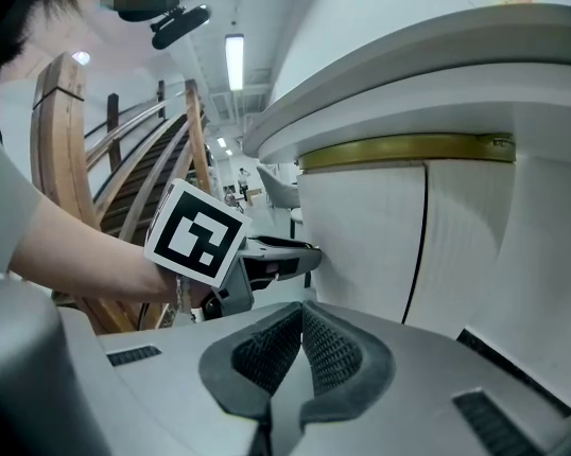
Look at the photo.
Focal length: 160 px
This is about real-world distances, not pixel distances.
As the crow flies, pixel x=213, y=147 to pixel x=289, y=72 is 305.3 centimeters.
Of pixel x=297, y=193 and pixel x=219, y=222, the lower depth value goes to pixel x=219, y=222.
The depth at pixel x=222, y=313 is 15.5 centimeters.
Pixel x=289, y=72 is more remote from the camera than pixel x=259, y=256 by 131.0 centimeters.
